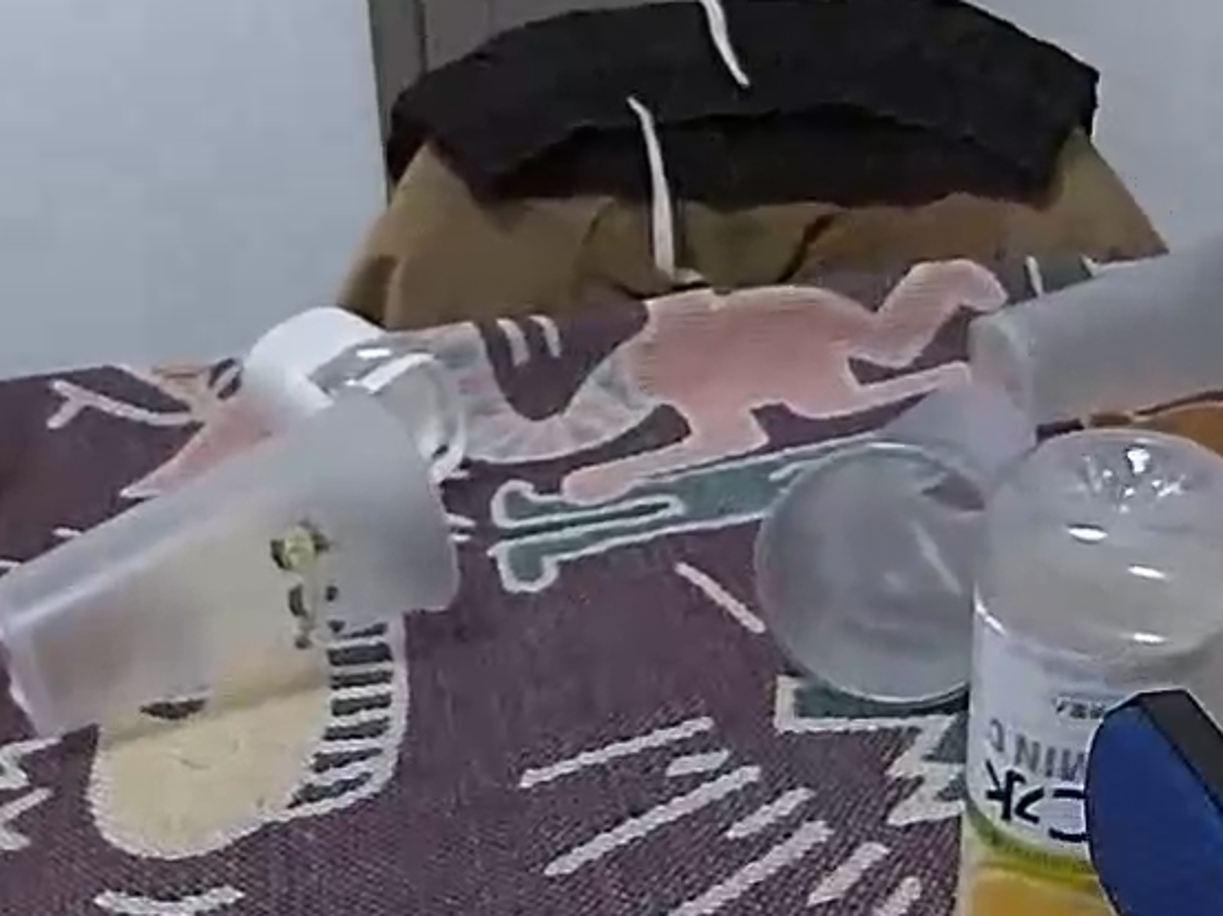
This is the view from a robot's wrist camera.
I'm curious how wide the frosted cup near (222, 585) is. Approximately 72 mm
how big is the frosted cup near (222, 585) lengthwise Approximately 155 mm
